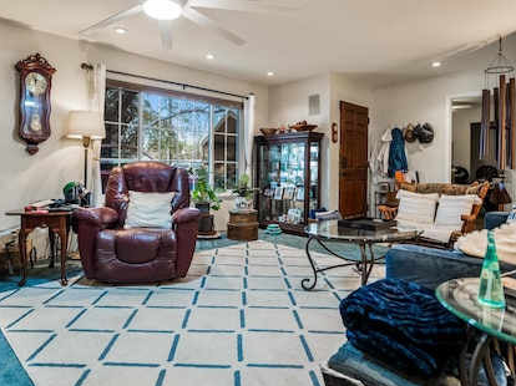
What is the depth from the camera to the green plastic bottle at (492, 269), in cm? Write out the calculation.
Opposite edges: (488, 230), (497, 308)
Actual size across the view ~ 22.8 cm
Apparent size = sqrt((497 - 488)**2 + (308 - 230)**2) = 79 px
Focal length ~ 350 px
Depth = focal length * actual size / apparent size = 350 * 22.8 / 79 = 101.0 cm
